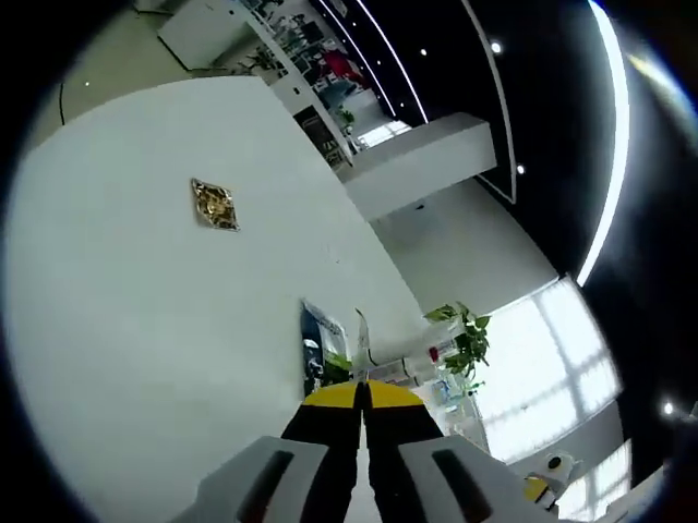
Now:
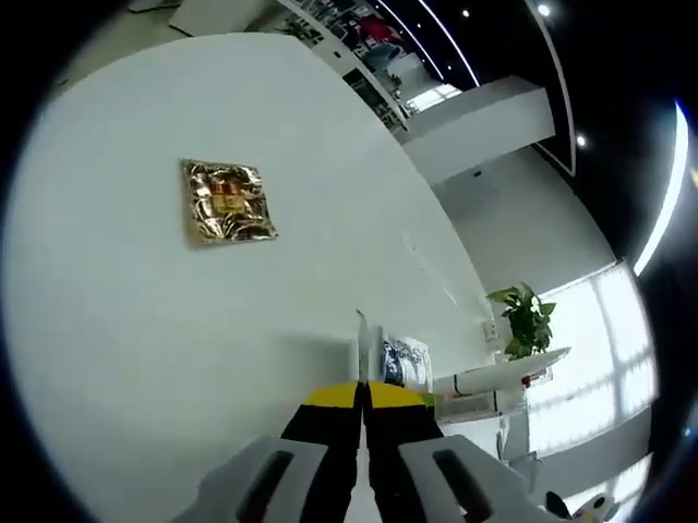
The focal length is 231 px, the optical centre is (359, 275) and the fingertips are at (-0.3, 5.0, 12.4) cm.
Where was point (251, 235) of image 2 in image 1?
[225, 226]
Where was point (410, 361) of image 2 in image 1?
[330, 332]
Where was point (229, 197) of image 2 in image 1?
[215, 204]
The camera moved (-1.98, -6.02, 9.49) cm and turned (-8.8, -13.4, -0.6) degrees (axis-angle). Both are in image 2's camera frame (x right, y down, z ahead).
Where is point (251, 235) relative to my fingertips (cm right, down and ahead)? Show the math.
In image 1: (225, 226)
Lens distortion: too large to triangulate
Depth ≈ 13.1 cm
Right of the camera ≈ -6.7 cm
Down from the camera ≈ -2.5 cm
Offset = (right, down, depth) − fingertips = (-6.7, -2.5, 13.1) − (-0.3, 5.0, 12.4) = (-6.4, -7.5, 0.7) cm
Between the fingers? no
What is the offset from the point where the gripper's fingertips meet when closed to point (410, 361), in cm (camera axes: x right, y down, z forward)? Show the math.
In image 1: (330, 332)
Lens distortion: small
Corrected for the turn = (330, 332) rotated by (8.8, 13.4, 0.6) degrees = (384, 295)
Disparity in y = 295 − 361 = -66 px
Pixels from centre = 295 − 275 = 20 px
Depth = (focal length × move down − pixels from centre × move ahead) ÷ disparity = (231 × (-6.02) − 20 × 9.49) ÷ (-66) = (-1390.62 − 189.8) ÷ (-66) = -1580.42 ÷ (-66) = 23.9 cm
Right of the camera ≈ 5.7 cm
Down from the camera ≈ 9.5 cm
Offset = (right, down, depth) − fingertips = (5.7, 9.5, 23.9) − (-0.3, 5.0, 12.4) = (6.0, 4.5, 11.5) cm
Between the fingers? no
